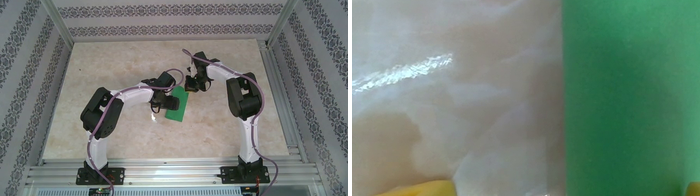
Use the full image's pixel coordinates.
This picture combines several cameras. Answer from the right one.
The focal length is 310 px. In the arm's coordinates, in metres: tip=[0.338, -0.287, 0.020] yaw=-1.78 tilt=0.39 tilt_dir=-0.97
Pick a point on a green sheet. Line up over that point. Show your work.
Green sheet: pixel (673, 50)
Spot straight below the gripper: (565, 187)
Error right in the picture ≈ 0.034 m
Error up in the picture ≈ 0.044 m
Picture right, in the arm's axes = (cos(yaw), sin(yaw)) = (cos(-1.78), sin(-1.78)) = (-0.208, -0.978)
Picture up, in the arm's axes = (-sin(yaw), cos(yaw)) = (0.978, -0.208)
Move = error right * picture right + error up * picture up = 0.034 * (-0.208, -0.978) + 0.044 * (0.978, -0.208) = (0.036, -0.042) m
Target = tip + move = (0.338, -0.287) + (0.036, -0.042) = (0.374, -0.329) m
Distance to move = sqrt(0.036^2 + (-0.042)^2) = 0.055 m
Already lined up (within 0.02 m)? 0.055 >= 0.02, so no
